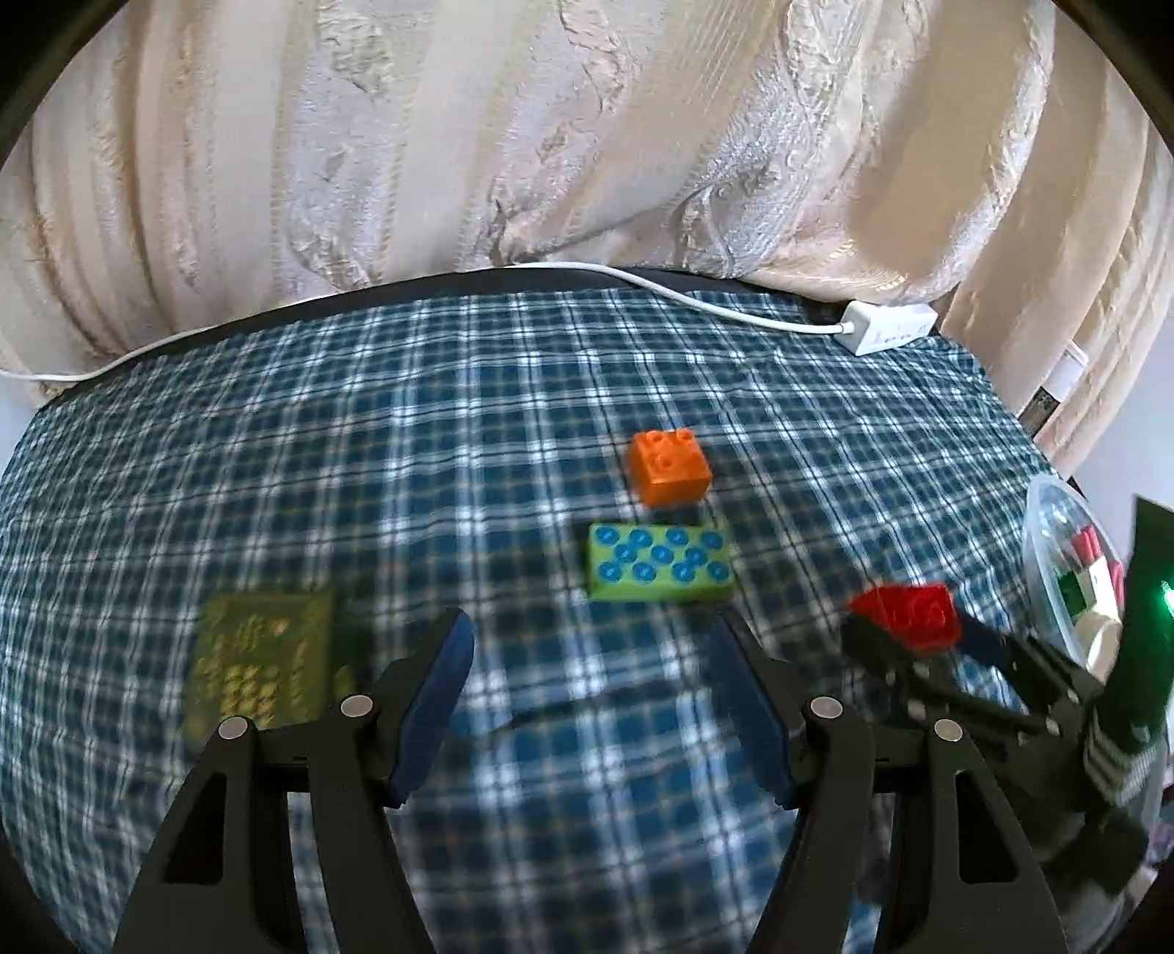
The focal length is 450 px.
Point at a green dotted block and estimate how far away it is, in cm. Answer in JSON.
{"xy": [633, 561], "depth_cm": 18.1}
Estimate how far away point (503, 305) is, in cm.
32.4
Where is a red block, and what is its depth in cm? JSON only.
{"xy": [919, 617], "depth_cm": 15.9}
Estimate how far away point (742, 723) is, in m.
0.086
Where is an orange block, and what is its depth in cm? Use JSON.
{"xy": [670, 472], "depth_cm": 20.7}
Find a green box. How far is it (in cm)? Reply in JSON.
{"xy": [266, 664], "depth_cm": 11.7}
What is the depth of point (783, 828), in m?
0.126
